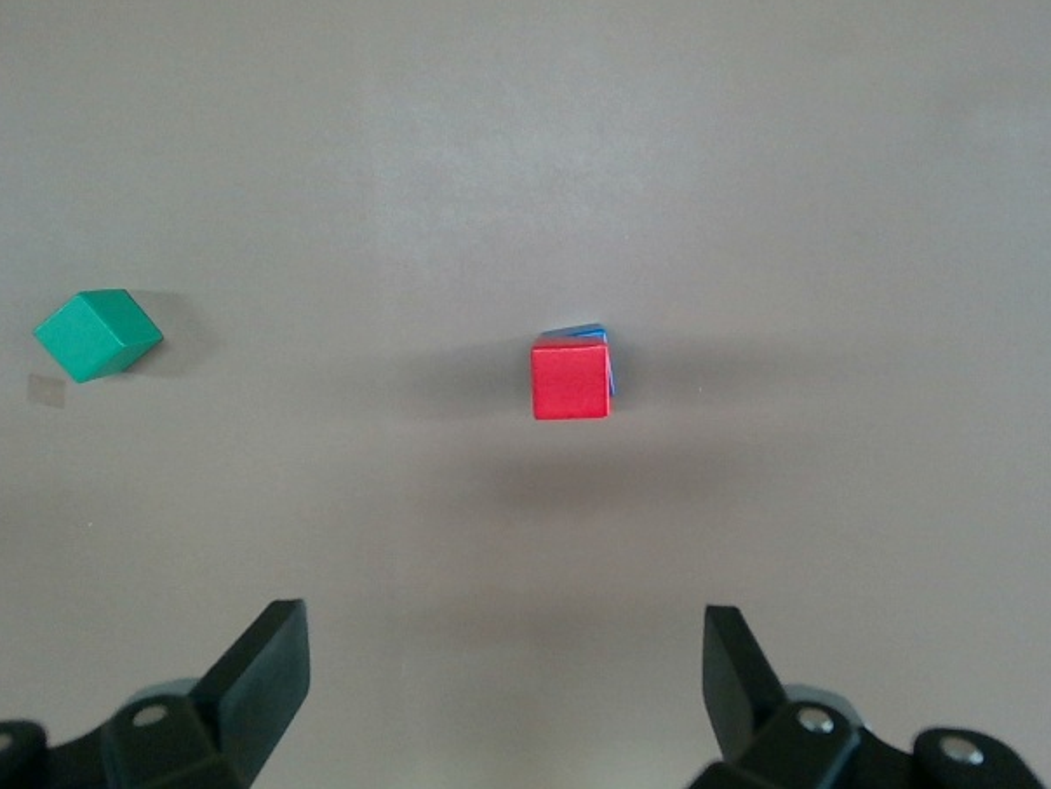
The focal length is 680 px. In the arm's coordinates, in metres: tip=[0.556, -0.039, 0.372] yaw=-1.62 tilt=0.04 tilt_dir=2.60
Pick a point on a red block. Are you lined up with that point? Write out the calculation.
Red block: pixel (569, 380)
Where the gripper would land: (542, 403)
Offset right in the picture ~ 0.017 m
Offset up in the picture ~ 0.015 m
Picture right, in the arm's axes = (cos(yaw), sin(yaw)) = (cos(-1.62), sin(-1.62)) = (-0.049, -0.999)
Picture up, in the arm's axes = (-sin(yaw), cos(yaw)) = (0.999, -0.049)
Move = offset right * picture right + offset up * picture up = 0.017 * (-0.049, -0.999) + 0.015 * (0.999, -0.049) = (0.014, -0.018) m
Goal = tip + move = (0.556, -0.039) + (0.014, -0.018) = (0.570, -0.057) m
Distance to move = sqrt(0.014**2 + (-0.018)**2) = 0.023 m
Lined up (within 0.02 m)? 0.023 >= 0.02, so no
